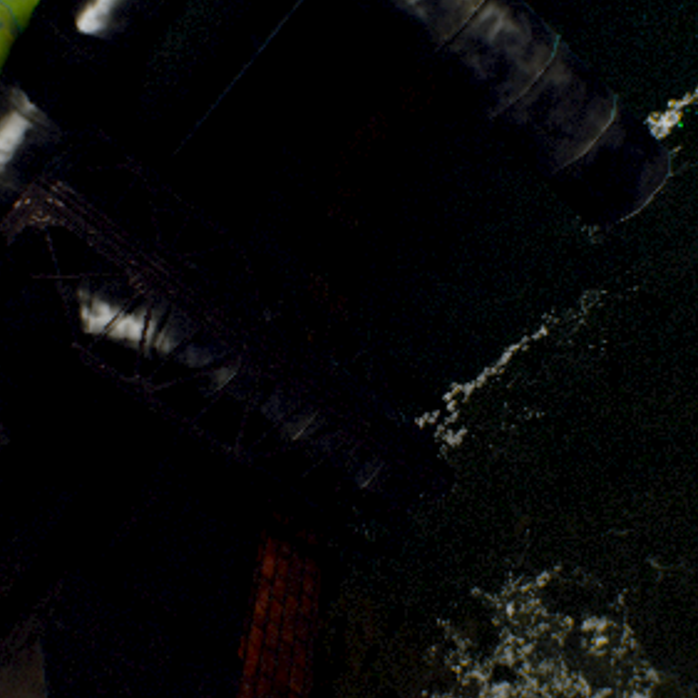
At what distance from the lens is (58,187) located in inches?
141

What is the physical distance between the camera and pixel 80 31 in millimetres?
4186

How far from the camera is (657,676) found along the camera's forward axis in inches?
212

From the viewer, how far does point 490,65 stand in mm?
4200

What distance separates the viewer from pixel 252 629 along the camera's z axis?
14.2 feet

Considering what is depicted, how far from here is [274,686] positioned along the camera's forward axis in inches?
165

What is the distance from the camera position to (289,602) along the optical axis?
4640mm

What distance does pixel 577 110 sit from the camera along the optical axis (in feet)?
14.3
